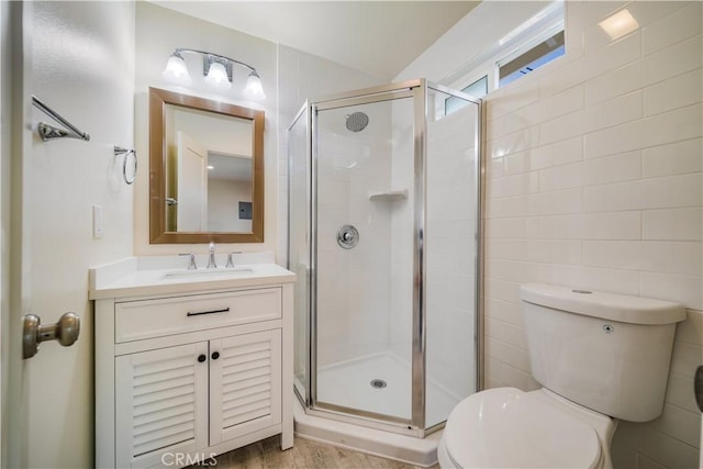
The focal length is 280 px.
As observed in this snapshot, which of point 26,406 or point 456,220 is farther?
point 456,220

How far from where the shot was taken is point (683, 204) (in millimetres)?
876

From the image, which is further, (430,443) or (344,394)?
(344,394)

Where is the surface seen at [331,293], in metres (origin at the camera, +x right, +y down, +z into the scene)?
(-0.14, 0.41, 1.89)

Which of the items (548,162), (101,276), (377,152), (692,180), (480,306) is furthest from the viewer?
(377,152)

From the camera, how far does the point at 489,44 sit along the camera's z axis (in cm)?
151

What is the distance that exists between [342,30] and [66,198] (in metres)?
1.62

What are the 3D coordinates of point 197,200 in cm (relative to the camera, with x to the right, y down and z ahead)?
(-90, -20, 162)

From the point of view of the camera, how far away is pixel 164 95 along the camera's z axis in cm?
152

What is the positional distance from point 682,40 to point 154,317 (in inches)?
80.5

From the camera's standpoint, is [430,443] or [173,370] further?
[430,443]

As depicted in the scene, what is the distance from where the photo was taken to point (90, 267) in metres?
0.98

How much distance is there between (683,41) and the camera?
876 mm

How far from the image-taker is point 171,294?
42.6 inches

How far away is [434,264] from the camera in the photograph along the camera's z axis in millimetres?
1567

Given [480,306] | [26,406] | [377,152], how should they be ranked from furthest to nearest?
1. [377,152]
2. [480,306]
3. [26,406]

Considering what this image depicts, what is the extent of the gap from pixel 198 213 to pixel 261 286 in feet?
2.33

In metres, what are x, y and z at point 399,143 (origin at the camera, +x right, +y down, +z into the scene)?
(0.32, -0.61, 1.85)

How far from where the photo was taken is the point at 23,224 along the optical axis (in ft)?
1.33

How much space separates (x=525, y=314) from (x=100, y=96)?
75.1 inches

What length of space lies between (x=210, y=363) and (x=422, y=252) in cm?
109

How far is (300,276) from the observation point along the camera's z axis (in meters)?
1.76

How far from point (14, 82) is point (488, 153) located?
1.67 m
